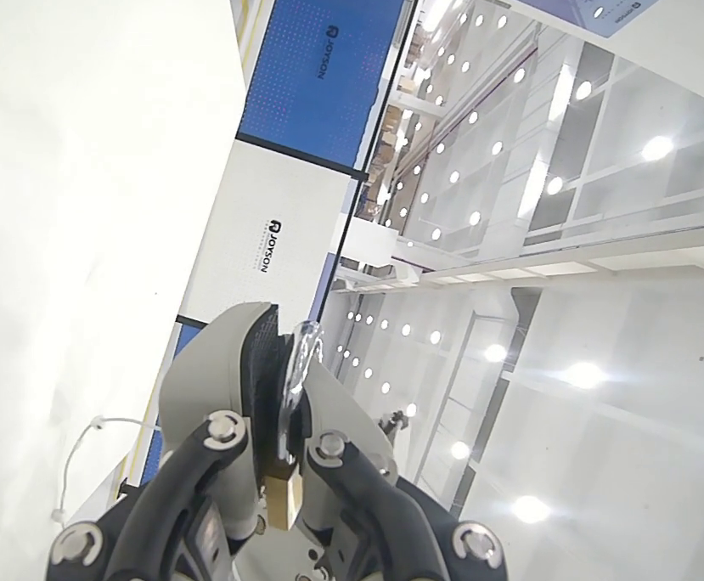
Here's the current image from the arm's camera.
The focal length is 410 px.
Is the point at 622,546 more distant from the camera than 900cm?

No

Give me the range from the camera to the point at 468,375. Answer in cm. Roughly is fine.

658cm

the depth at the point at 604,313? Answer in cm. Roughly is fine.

537cm

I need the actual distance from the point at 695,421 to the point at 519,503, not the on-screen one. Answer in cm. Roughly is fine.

222cm

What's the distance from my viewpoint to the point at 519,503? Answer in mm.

5421mm

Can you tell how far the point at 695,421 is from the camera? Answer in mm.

4359mm

